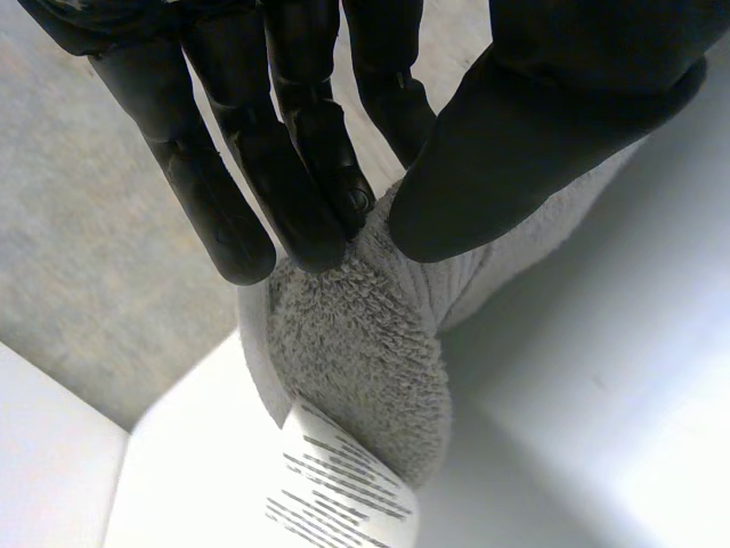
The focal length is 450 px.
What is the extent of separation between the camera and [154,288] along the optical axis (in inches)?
25.04

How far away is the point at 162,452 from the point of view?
1.735ft

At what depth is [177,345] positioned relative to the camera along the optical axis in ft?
2.184

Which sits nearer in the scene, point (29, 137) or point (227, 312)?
point (29, 137)

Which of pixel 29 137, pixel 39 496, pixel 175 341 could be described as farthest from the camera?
pixel 175 341

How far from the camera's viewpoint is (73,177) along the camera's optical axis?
0.571m

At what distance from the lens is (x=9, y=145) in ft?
1.775

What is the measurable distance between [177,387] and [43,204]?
11.92 inches

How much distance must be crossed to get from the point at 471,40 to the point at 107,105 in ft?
1.801

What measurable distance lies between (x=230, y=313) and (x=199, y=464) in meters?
0.269

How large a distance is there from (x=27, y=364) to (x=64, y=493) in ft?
0.683

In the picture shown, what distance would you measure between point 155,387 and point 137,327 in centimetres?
9.8

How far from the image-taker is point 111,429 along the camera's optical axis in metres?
0.622

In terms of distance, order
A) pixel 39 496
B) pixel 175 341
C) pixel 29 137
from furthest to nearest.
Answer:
pixel 175 341 > pixel 29 137 > pixel 39 496

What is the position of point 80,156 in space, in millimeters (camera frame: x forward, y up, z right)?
(569, 155, -366)

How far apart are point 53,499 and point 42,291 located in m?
0.272

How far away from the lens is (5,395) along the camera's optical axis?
0.510 metres

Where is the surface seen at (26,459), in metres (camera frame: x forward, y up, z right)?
(0.464, -0.190, -0.354)

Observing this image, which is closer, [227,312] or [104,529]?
[104,529]

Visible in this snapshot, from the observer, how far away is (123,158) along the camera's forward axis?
58.6 centimetres

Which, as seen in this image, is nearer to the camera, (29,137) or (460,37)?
(29,137)

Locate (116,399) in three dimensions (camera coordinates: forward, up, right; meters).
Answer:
(0.652, -0.178, -0.365)

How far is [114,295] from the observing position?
2.033 ft
